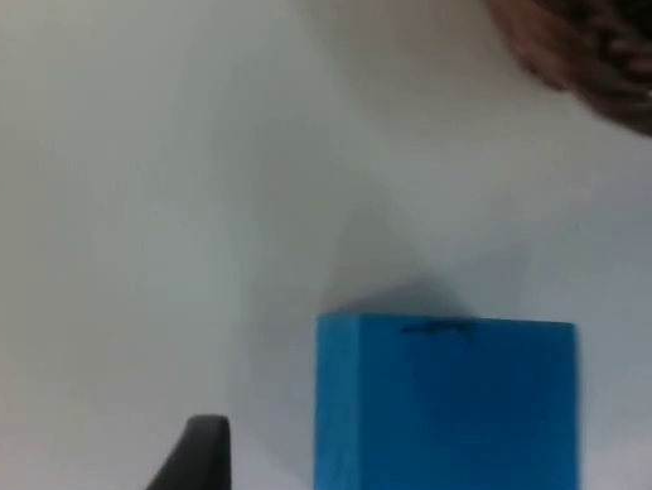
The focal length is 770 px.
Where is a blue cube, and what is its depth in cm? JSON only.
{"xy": [445, 417], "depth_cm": 16.7}
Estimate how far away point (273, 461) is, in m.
0.211
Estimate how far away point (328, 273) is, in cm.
22.1
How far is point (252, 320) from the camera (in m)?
0.217
